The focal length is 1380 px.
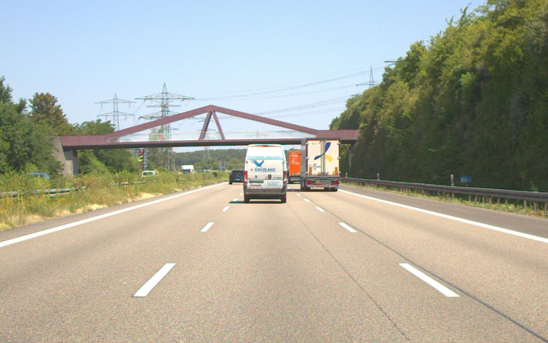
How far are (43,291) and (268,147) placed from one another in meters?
46.3

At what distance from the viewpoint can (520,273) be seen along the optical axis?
2016 cm

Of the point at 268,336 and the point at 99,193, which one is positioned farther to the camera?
the point at 99,193

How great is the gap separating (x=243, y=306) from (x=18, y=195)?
27647 mm

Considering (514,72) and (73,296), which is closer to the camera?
(73,296)

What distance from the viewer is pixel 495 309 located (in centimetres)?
1505

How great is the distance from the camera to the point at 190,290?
17314 millimetres

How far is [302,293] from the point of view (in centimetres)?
1691

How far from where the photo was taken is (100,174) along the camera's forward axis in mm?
62985

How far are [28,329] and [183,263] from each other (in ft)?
29.5

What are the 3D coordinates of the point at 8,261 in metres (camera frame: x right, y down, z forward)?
(-4.31, 1.44, 22.33)

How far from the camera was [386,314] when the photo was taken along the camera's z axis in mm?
14585

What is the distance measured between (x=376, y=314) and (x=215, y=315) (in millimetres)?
1695

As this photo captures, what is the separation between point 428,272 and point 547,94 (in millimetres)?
48165

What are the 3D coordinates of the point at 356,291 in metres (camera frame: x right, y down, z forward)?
(1.04, 1.50, 17.27)

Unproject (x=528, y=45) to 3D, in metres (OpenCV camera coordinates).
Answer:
(13.26, -6.53, 71.91)

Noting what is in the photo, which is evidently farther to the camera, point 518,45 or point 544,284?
point 518,45

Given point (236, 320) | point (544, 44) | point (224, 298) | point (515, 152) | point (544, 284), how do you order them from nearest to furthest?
point (236, 320) → point (224, 298) → point (544, 284) → point (544, 44) → point (515, 152)

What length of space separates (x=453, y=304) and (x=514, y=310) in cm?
90

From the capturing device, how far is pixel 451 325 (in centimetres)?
1352

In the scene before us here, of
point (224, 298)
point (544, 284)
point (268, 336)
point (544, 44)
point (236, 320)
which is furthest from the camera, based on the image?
point (544, 44)

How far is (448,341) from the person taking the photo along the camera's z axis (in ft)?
40.2

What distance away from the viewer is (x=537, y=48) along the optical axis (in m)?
68.3
